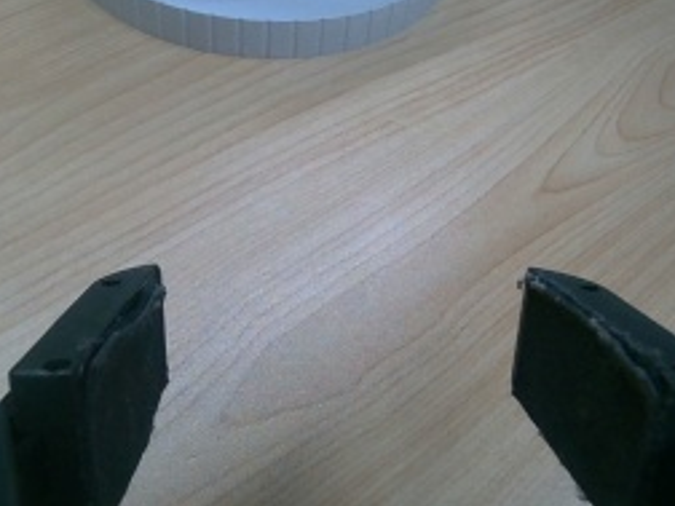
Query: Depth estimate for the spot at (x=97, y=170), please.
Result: 175 millimeters.
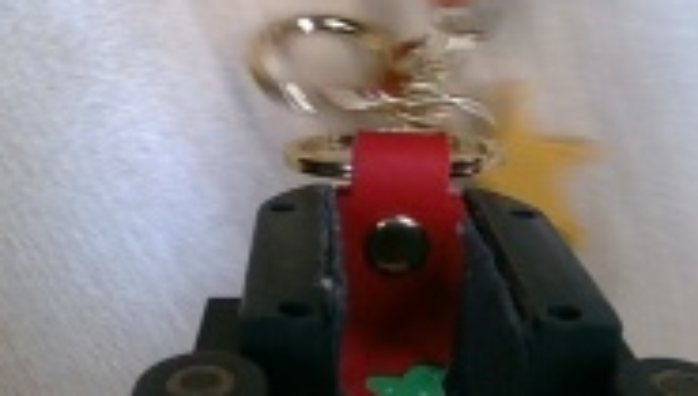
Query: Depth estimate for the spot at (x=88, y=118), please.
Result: 141 millimeters.
